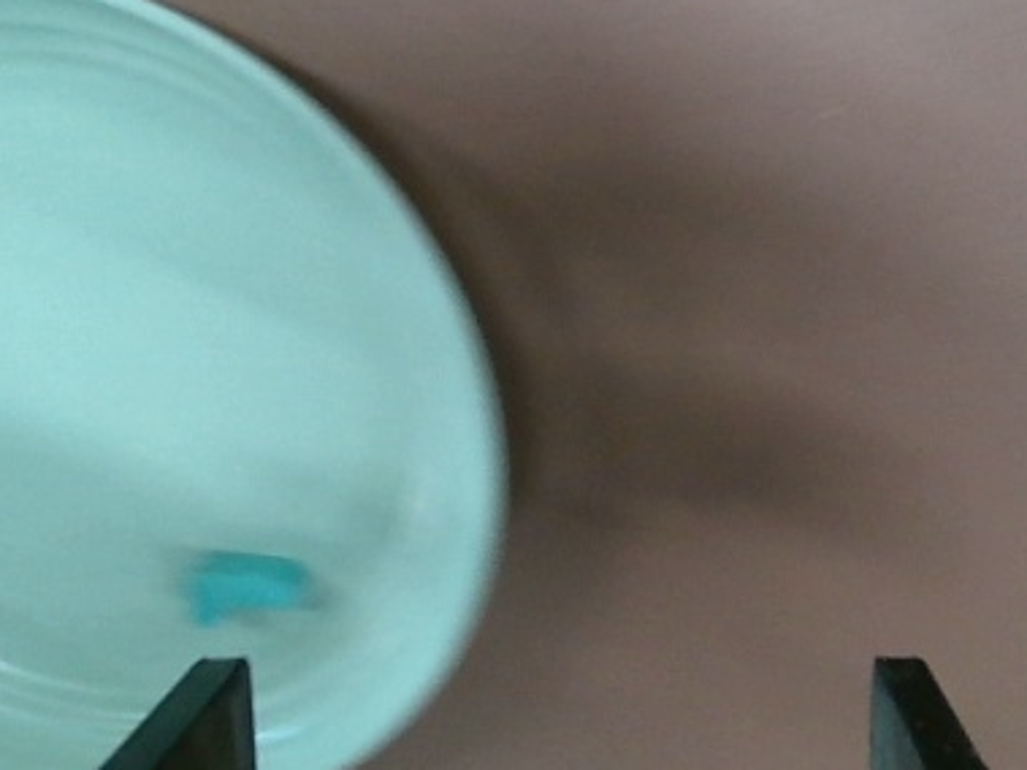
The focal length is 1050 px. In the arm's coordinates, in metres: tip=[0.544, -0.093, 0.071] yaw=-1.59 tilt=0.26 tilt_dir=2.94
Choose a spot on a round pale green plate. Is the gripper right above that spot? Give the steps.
Round pale green plate: at (109, 323)
Spot straight below the gripper: (602, 436)
Gap right in the picture: about -0.109 m
Gap up in the picture: about 0.030 m
Picture right, in the arm's axes = (cos(yaw), sin(yaw)) = (cos(-1.59), sin(-1.59)) = (-0.019, -1.000)
Picture up, in the arm's axes = (-sin(yaw), cos(yaw)) = (1.000, -0.019)
Move = gap right * picture right + gap up * picture up = -0.109 * (-0.019, -1.000) + 0.030 * (1.000, -0.019) = (0.032, 0.108) m
New position = tip + move = (0.544, -0.093) + (0.032, 0.108) = (0.576, 0.015) m
Length of the move = sqrt(0.032^2 + 0.108^2) = 0.113 m
Lined up (within 0.02 m)? 0.113 >= 0.02, so no
